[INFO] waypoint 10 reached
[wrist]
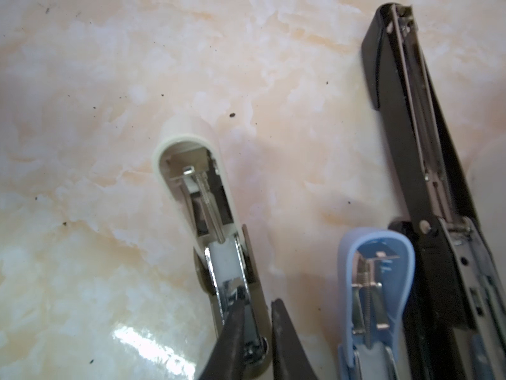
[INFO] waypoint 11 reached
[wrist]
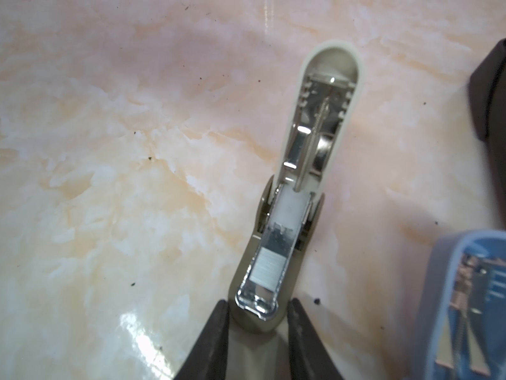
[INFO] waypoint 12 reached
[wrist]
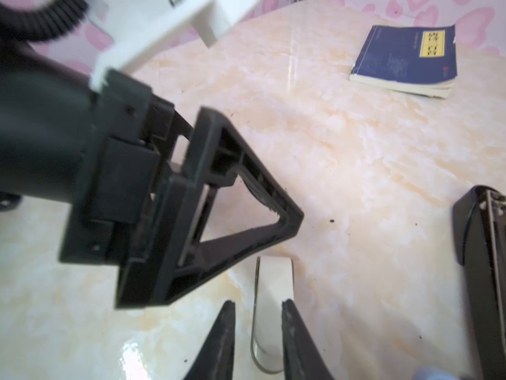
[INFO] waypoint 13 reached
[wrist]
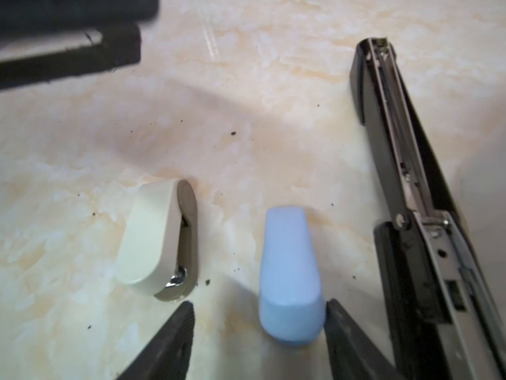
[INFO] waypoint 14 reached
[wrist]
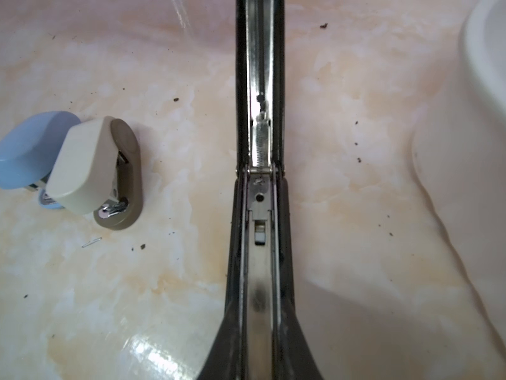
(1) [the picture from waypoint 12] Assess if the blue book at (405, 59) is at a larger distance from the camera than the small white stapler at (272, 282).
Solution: Yes.
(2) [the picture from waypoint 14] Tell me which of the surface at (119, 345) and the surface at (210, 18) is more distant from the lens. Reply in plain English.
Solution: Between the surface at (119, 345) and the surface at (210, 18), the object deeper in the scene is the surface at (210, 18).
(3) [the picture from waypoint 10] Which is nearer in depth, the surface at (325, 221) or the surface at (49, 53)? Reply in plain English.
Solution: Between the surface at (325, 221) and the surface at (49, 53), the one more in the foreground is the surface at (325, 221).
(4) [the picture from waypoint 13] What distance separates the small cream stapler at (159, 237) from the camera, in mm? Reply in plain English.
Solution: In camera coordinates, the small cream stapler at (159, 237) has a depth of 102 mm.
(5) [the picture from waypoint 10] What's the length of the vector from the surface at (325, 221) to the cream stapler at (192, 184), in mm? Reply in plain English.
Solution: A string stretched from the surface at (325, 221) to the cream stapler at (192, 184) would measure 85 mm.
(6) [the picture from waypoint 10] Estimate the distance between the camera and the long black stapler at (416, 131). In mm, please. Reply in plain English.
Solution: The estimated depth of the long black stapler at (416, 131) from the camera is 114 mm.
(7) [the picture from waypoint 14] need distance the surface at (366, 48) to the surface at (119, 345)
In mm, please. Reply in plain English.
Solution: The estimated distance from the surface at (119, 345) to the surface at (366, 48) is 246 mm.
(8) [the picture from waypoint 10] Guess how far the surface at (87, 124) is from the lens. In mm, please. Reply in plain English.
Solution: The surface at (87, 124) has a depth from the camera of 148 mm.
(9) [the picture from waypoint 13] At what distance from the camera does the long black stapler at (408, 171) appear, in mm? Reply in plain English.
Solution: Measured from the camera, the long black stapler at (408, 171) is 109 mm away.
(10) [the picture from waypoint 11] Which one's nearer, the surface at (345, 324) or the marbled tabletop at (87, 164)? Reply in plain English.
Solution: Checking the surface at (345, 324) against the marbled tabletop at (87, 164), the one with less depth is the surface at (345, 324).
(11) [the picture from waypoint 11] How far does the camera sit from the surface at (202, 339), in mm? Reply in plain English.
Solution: Relative to the camera, the surface at (202, 339) sits at a depth of 71 mm.
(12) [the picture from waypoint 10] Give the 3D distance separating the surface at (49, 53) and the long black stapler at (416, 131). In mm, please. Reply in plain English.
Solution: The direct distance between the surface at (49, 53) and the long black stapler at (416, 131) works out to 260 mm.
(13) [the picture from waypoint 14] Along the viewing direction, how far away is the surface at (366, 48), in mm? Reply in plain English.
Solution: The z-distance from the camera to the surface at (366, 48) is 166 mm.
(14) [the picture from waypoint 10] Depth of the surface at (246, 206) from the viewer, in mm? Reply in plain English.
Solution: The camera sees the surface at (246, 206) at a depth of 130 mm.
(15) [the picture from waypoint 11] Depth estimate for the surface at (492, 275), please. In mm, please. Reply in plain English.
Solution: Seen from the camera, the surface at (492, 275) lies at a depth of 66 mm.
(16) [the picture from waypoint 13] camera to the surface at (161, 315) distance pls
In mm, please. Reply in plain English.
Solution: The camera depth at the surface at (161, 315) is 121 mm.
